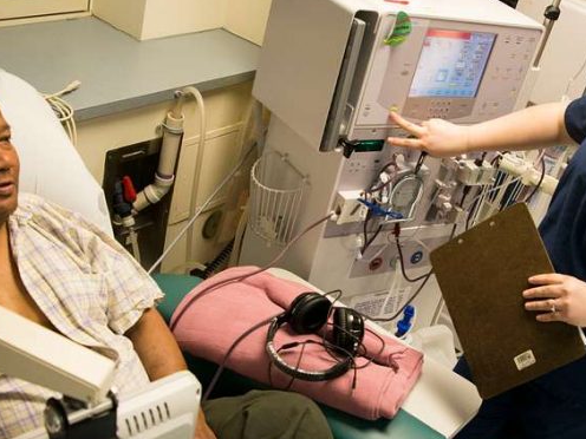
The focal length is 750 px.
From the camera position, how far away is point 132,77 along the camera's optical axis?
1953 millimetres

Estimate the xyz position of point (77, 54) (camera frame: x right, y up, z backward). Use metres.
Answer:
(-0.56, 0.43, -1.99)

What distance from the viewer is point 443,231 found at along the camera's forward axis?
215 centimetres

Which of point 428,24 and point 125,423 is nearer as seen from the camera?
point 125,423

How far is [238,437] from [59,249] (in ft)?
1.56

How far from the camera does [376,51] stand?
163cm

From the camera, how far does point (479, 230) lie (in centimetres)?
148

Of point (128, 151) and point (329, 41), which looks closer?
point (329, 41)

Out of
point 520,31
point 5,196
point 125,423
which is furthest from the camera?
point 520,31

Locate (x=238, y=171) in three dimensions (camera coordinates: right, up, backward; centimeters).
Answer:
(-17, 14, -229)

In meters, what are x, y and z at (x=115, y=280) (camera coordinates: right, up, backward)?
(-0.34, -0.12, -1.44)

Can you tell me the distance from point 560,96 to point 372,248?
36.2 inches

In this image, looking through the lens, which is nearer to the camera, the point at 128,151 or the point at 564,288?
the point at 564,288

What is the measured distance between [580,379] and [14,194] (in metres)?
1.12

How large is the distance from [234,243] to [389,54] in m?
0.88

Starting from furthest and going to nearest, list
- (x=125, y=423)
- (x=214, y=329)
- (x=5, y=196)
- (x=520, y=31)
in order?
(x=520, y=31)
(x=214, y=329)
(x=5, y=196)
(x=125, y=423)

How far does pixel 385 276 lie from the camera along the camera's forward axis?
2.15m

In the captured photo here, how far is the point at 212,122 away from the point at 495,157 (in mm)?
805

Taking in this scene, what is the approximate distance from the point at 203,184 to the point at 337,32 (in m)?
0.85

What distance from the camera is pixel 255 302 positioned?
1616 millimetres

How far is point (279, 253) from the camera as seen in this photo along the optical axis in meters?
2.05

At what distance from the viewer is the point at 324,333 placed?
1.56 m

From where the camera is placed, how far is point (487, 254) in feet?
4.83
